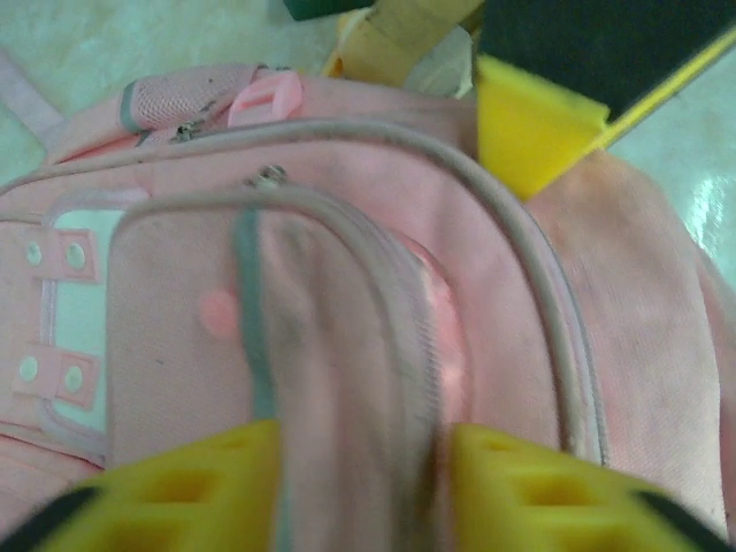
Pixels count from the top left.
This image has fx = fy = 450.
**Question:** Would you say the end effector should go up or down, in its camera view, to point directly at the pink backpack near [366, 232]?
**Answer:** up

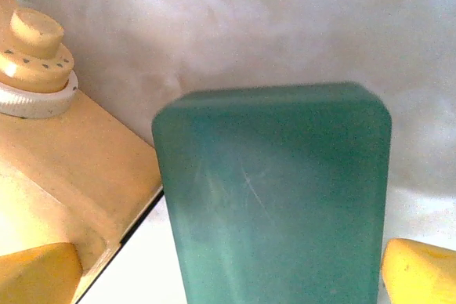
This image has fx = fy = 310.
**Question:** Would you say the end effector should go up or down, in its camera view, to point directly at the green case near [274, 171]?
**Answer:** up

